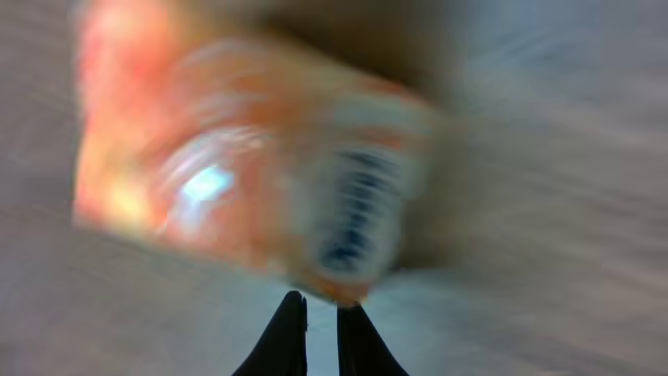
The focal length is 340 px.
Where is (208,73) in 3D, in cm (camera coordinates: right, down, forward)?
(-3.2, -2.9, 8.7)

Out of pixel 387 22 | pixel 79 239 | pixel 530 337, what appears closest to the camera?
pixel 387 22

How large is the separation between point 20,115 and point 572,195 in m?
0.167

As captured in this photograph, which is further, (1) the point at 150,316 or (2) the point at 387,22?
(1) the point at 150,316

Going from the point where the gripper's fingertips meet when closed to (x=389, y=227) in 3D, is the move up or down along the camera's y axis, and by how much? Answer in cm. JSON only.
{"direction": "up", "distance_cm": 2.3}

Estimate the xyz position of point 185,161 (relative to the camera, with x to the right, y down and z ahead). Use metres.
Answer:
(-0.039, -0.007, 0.090)

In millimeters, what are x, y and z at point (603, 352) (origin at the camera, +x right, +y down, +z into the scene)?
(80, 49, 98)

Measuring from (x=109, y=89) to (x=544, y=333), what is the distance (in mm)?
145

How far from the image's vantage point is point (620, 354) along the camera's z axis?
0.098 m

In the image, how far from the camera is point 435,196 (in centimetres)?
9.3

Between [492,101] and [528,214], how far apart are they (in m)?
0.032

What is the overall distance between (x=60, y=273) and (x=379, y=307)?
12.3 centimetres

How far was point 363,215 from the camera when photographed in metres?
0.099

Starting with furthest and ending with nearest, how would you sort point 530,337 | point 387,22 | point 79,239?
point 79,239 > point 530,337 > point 387,22

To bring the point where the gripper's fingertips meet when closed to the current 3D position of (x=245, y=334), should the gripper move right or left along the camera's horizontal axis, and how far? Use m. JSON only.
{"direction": "left", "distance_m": 0.031}

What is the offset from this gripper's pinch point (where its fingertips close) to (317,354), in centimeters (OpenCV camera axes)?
(-0.4, 2.5, 2.4)

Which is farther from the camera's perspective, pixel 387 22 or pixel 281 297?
pixel 281 297

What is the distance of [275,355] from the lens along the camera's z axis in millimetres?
61

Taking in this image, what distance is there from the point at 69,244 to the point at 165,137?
0.072 m

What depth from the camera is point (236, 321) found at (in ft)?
0.398

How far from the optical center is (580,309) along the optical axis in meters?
0.095

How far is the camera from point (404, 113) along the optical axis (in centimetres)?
8.8

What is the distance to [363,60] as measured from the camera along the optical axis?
3.34 inches

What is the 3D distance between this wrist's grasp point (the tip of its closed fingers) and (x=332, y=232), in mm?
22

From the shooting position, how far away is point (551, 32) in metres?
0.076

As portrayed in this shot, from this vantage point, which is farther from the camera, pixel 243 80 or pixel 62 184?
pixel 62 184

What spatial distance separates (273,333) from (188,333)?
3.02 inches
